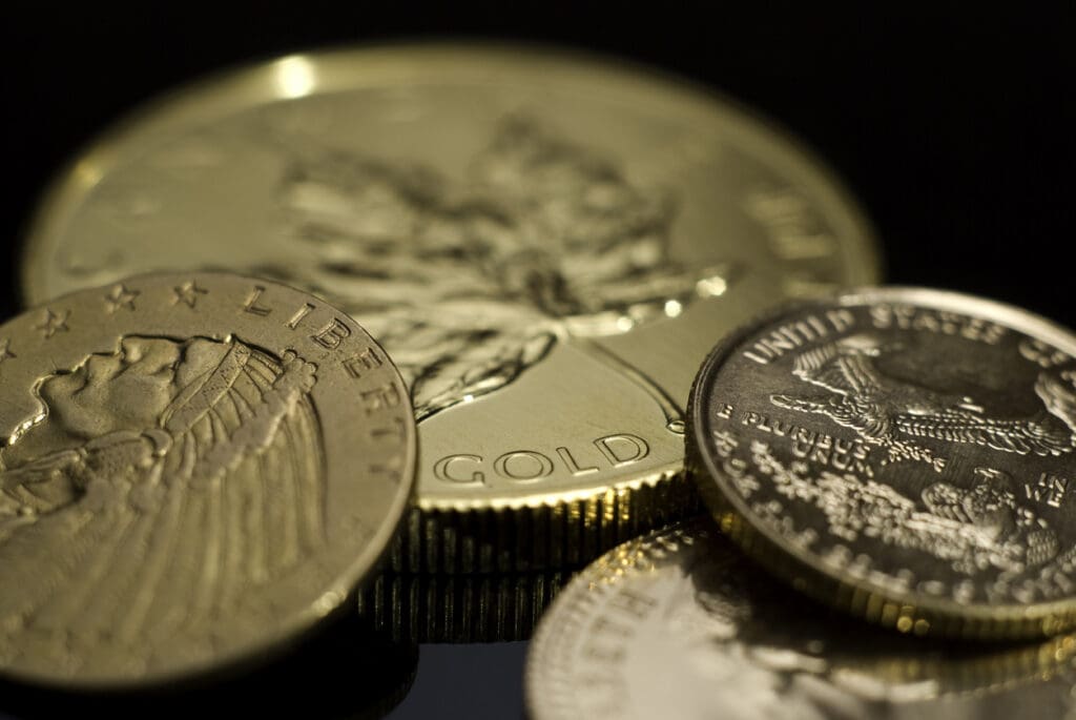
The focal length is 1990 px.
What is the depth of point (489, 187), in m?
0.07
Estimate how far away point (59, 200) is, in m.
0.07
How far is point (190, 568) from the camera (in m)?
0.05
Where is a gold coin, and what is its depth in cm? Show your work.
Location: (481, 259)
Edge pixels: (75, 162), (875, 278)
Span in pixels = √((875 - 75)² + (278 - 162)²) = 808 px
Physical span ≈ 2.8 cm
Distance = focal length × physical span / span in pixels = 1990 × 2.8 / 808 = 6.9 cm
